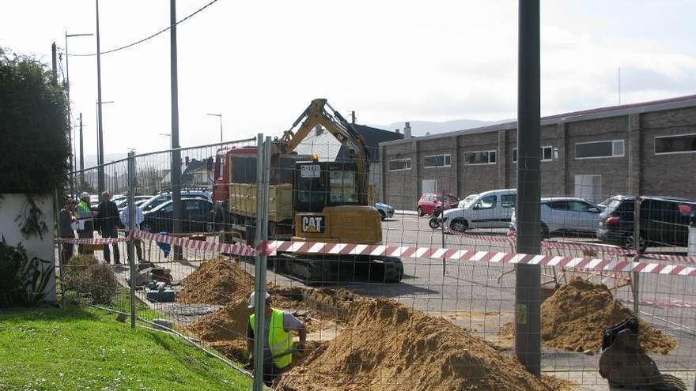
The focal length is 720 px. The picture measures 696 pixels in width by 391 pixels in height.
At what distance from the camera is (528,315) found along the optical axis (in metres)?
6.84

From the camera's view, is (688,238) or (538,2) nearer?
(538,2)

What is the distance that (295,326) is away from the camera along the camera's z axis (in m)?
7.86

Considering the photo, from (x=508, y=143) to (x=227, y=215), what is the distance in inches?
1141

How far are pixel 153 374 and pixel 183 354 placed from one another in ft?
4.28

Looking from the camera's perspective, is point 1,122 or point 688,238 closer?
point 1,122

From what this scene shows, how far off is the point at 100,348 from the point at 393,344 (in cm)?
290

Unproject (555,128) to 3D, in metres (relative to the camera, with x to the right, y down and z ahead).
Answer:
(11.21, -3.63, 38.97)

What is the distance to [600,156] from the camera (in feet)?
120

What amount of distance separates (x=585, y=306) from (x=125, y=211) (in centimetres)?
905

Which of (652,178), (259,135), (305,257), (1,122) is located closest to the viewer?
(259,135)

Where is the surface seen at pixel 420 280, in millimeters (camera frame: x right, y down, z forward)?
(1562, 1826, 15570)

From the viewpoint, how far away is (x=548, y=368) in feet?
25.8

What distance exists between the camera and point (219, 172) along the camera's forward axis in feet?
80.4

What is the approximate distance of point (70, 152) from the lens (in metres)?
11.1

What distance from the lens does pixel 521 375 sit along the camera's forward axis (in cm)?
643

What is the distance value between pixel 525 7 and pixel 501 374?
3341mm

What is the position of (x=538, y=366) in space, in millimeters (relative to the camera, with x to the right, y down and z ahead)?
(1815, 1630, 6887)

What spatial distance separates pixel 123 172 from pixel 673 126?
28377mm

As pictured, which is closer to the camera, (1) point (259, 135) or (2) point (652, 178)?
(1) point (259, 135)

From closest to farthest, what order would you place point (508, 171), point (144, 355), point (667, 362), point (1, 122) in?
1. point (144, 355)
2. point (667, 362)
3. point (1, 122)
4. point (508, 171)

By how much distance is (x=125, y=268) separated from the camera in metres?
14.0

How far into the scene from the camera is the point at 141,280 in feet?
43.8
